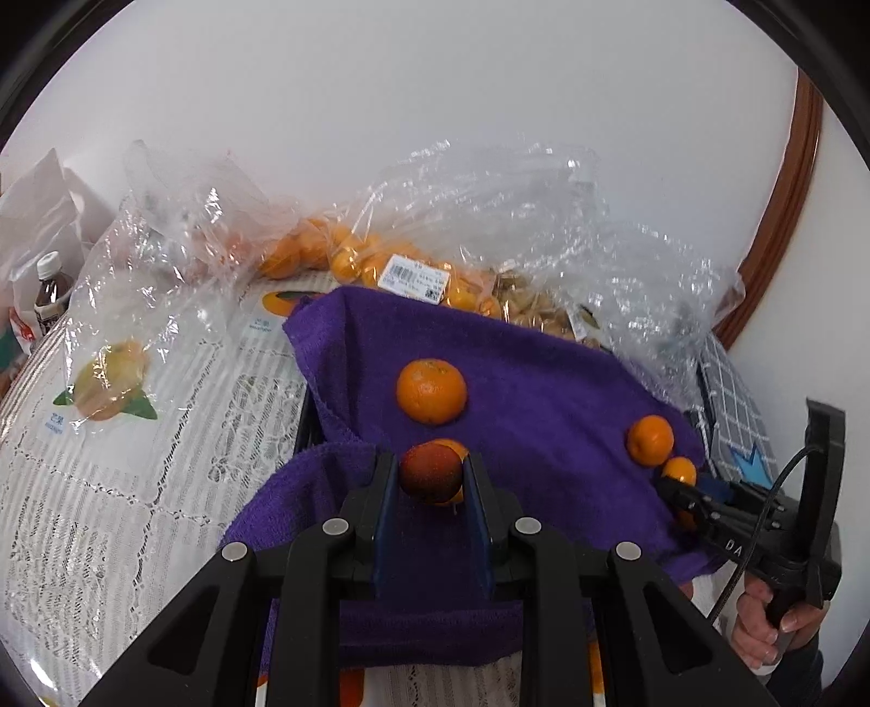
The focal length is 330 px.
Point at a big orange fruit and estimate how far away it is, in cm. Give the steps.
Position in the image: (430, 386)
Edge pixels: (396, 391), (466, 391)
Size in the image = 466 - 396 = 70 px
True size ≈ 4.1 cm
Depth = focal length · true size / size in the image = 330 · 4.1 / 70 = 19.3 cm
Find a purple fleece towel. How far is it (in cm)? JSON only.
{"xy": [548, 416], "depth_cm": 24.4}
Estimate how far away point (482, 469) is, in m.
0.11
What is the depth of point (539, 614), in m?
0.05
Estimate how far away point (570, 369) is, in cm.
28.1
